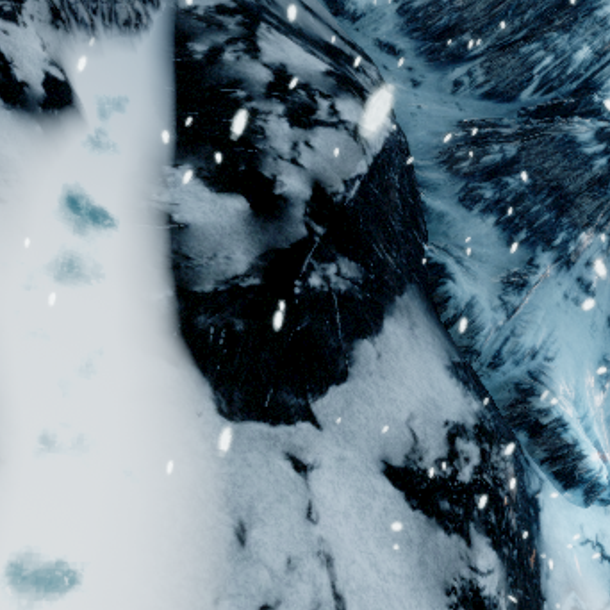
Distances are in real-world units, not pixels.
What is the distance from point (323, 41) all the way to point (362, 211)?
4142 mm

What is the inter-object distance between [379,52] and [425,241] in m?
4.82

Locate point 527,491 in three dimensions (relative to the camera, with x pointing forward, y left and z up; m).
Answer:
(7.63, -3.12, -2.62)

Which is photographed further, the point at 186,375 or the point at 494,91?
the point at 494,91

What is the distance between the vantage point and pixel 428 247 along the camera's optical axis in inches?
345

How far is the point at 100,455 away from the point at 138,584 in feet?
3.31

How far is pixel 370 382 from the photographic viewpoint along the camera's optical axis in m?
6.17

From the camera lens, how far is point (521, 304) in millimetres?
8971

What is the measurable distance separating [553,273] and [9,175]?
8.54 m

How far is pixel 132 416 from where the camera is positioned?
4.78 m

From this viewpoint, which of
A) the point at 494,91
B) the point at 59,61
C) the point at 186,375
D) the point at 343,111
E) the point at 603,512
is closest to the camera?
the point at 186,375

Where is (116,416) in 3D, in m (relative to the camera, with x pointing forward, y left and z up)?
(4.72, 1.53, -0.93)

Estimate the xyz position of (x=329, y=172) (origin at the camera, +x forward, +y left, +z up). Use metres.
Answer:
(6.82, -0.30, 1.53)

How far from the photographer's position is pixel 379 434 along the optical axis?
19.5ft

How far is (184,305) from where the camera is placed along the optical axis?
544 centimetres

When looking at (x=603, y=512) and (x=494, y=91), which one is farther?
(x=494, y=91)

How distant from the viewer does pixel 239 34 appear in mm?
7647

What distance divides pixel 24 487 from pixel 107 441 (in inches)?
27.3

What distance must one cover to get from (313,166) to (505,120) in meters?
5.53

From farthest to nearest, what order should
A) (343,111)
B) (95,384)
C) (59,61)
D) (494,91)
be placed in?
(494,91), (343,111), (59,61), (95,384)

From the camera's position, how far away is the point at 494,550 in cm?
614

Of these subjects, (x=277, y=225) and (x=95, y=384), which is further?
(x=277, y=225)

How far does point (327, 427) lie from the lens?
18.4 ft
